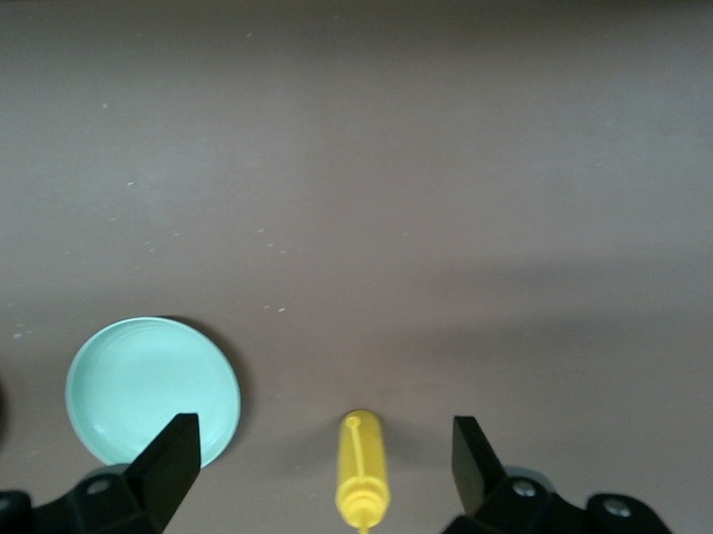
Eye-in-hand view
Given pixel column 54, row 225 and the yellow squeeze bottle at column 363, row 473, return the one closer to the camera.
The yellow squeeze bottle at column 363, row 473

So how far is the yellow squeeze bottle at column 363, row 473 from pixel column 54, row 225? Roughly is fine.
44 centimetres

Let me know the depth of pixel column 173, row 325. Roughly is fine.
49 centimetres

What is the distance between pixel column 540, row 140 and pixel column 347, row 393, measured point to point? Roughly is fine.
37 centimetres

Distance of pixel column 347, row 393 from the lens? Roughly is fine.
52 centimetres

